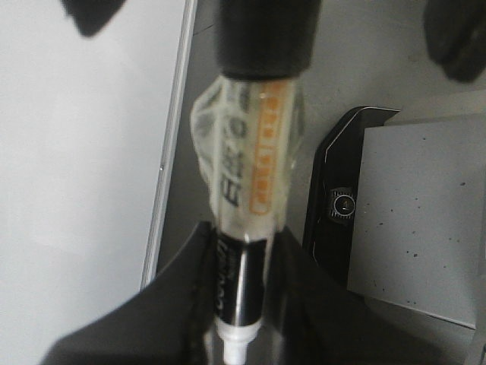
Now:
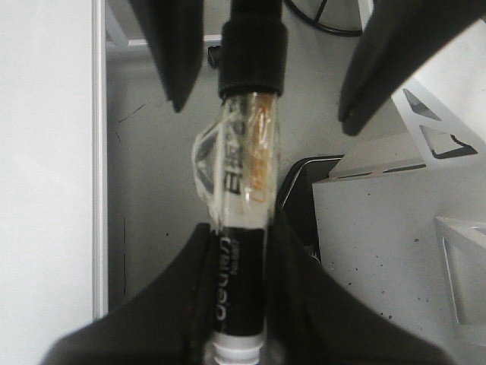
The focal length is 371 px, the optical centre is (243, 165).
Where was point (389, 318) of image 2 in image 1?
[414, 256]
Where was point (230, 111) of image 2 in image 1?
moved
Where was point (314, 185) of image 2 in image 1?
[366, 129]
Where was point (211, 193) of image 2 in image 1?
moved
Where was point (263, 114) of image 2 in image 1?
moved
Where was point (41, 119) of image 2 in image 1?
out of view
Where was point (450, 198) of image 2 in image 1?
out of view
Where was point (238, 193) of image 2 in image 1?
moved
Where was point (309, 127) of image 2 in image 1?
[373, 77]
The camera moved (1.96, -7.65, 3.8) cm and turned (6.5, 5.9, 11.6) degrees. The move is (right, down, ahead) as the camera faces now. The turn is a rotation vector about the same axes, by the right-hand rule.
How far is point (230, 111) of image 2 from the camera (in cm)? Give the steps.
Same point in image 1: it moved, so can't triangulate
Depth: about 11.4 cm
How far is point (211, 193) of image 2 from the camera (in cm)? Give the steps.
Same point in image 1: it moved, so can't triangulate
Depth: about 11.7 cm
